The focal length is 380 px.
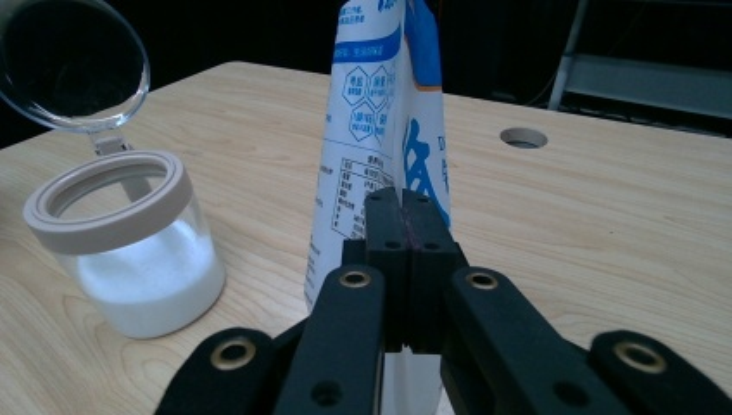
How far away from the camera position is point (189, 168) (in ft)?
1.302

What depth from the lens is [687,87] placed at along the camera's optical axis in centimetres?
125.0

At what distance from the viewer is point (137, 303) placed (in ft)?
0.696

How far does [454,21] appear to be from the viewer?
149.8 centimetres

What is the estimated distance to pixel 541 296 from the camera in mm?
242

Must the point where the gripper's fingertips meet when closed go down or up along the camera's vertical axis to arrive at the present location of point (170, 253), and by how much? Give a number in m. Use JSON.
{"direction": "down", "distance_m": 0.019}

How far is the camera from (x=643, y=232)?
283mm

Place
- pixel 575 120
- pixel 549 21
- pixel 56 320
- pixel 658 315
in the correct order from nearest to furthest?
pixel 658 315 < pixel 56 320 < pixel 575 120 < pixel 549 21

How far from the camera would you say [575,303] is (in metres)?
0.237

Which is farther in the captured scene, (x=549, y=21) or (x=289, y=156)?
(x=549, y=21)

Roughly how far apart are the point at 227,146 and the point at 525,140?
1.093 ft

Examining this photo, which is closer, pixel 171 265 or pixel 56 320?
pixel 171 265

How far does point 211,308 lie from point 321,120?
0.289m

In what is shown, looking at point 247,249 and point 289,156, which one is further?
point 289,156

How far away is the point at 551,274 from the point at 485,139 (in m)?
0.195

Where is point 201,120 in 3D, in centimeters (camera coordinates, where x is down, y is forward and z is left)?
(-11.5, 49.4, 21.7)

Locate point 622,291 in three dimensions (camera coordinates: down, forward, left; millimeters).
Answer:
(55, 242, -167)

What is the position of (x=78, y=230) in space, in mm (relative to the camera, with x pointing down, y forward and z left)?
(11, 177, 136)

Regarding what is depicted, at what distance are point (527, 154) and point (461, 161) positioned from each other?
0.226 ft

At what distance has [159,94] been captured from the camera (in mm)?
582

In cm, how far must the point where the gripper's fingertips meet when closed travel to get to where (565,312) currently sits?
17.6

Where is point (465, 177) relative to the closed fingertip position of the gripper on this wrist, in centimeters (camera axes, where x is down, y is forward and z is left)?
(-3.5, 24.2, -8.5)

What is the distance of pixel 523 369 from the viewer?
51 mm

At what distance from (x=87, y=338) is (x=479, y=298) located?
26.8 centimetres

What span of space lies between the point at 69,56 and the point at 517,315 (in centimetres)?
26.4

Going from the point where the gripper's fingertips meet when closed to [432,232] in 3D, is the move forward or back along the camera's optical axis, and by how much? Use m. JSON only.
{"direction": "back", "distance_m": 0.026}

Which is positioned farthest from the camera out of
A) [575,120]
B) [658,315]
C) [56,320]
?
[575,120]
